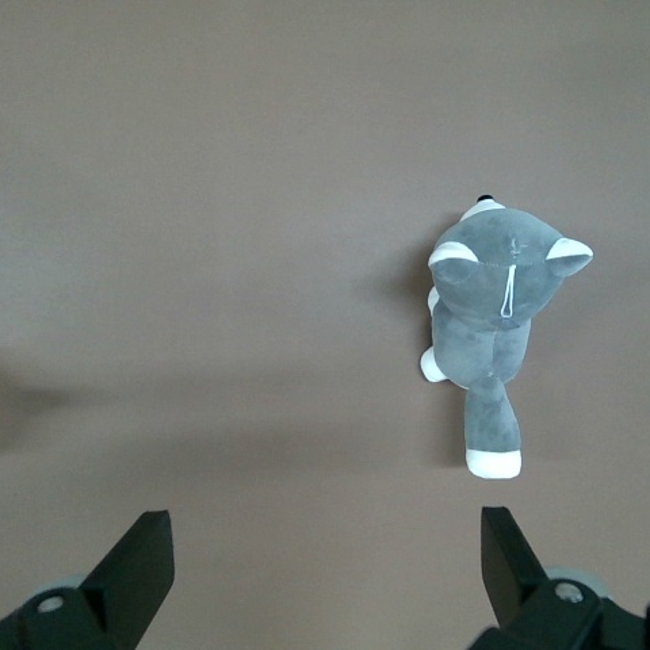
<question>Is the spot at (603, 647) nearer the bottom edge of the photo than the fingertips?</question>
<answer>yes</answer>
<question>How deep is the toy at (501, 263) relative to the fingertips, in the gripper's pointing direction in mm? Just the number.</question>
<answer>286</answer>
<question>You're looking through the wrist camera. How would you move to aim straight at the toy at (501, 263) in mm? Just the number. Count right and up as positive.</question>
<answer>130, 81</answer>
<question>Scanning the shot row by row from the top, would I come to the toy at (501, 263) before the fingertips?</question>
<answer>yes</answer>
